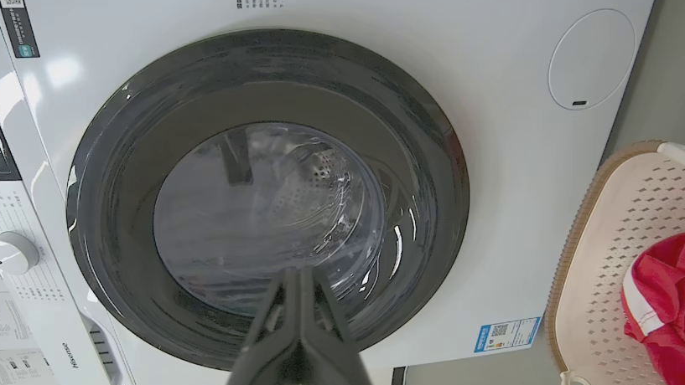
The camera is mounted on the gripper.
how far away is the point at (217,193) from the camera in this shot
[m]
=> 0.549 m
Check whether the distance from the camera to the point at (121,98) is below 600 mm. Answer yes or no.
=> yes
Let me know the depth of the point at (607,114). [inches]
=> 23.1 in
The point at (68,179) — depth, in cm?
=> 46.9 cm
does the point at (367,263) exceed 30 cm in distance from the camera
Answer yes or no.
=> yes
